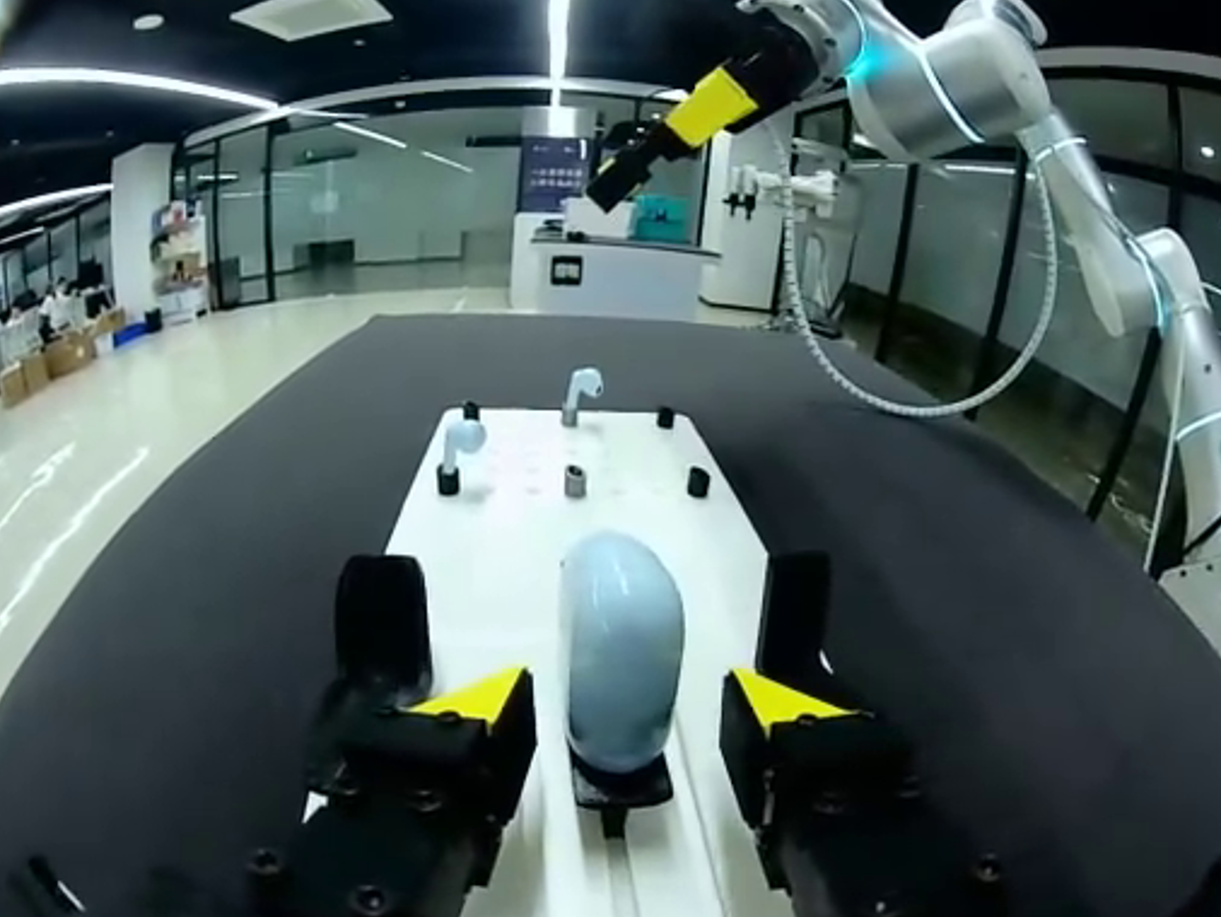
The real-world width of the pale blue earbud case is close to 2.2 centimeters.
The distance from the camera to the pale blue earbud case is 8.6 centimeters.
